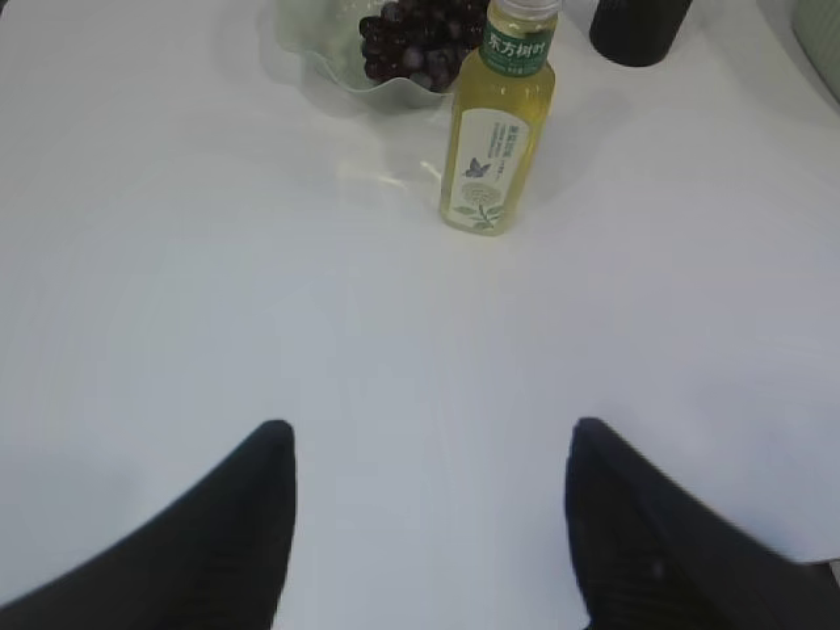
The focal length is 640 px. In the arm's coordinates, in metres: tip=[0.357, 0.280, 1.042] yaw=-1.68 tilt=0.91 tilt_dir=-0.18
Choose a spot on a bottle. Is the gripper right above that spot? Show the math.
Bottle: pixel (505, 84)
Going straight down, the gripper lands at: (377, 605)
Offset right in the image ≈ 0.054 m
Offset up in the image ≈ 0.242 m
Image right, in the arm's axes = (cos(yaw), sin(yaw)) = (cos(-1.68), sin(-1.68)) = (-0.109, -0.994)
Image up, in the arm's axes = (-sin(yaw), cos(yaw)) = (0.994, -0.109)
Move = offset right · image right + offset up · image up = 0.054 · (-0.109, -0.994) + 0.242 · (0.994, -0.109) = (0.235, -0.080) m
New position = tip + move = (0.357, 0.280) + (0.235, -0.080) = (0.592, 0.200) m
Length of the move = √(0.235² + (-0.080)²) = 0.248 m
Lined up (within 0.02 m)? 0.248 ≥ 0.02, so no
